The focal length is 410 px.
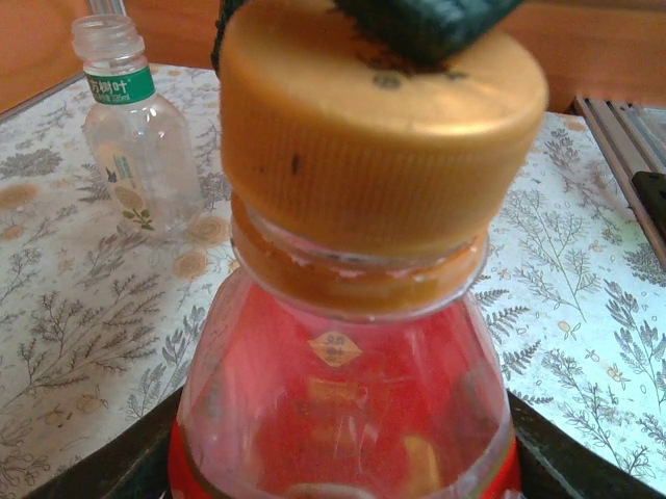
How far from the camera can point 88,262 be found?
31.9 cm

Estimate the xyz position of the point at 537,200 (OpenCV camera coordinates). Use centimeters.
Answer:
(20.4, -4.8, 40.4)

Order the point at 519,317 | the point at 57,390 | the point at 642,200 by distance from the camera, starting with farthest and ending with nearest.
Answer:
the point at 642,200, the point at 519,317, the point at 57,390

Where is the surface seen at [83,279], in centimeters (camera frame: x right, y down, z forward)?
(-19.0, 2.3, 30.7)

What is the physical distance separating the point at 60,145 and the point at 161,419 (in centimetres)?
48.9

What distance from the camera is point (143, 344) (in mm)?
267

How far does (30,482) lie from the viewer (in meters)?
0.21

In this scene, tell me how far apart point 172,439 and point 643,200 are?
48.4 cm

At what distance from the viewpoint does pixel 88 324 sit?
27.6 centimetres

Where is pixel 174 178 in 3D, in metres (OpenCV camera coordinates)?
(-0.125, -0.055, 0.317)

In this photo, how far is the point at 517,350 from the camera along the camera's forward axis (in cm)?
27.5

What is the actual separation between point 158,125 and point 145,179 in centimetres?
4.1

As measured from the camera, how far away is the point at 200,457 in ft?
0.21

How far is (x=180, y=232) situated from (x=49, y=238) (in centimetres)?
10.8

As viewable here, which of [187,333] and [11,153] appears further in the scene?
[11,153]

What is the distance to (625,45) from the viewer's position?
1.762ft

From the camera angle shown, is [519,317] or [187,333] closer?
[187,333]

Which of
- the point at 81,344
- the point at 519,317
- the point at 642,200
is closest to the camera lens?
the point at 81,344

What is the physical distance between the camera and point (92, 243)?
13.16 inches

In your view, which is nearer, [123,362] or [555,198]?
[123,362]

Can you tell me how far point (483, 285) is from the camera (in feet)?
1.04

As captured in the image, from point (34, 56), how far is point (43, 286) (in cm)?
43.8

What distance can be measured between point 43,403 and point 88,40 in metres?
0.22
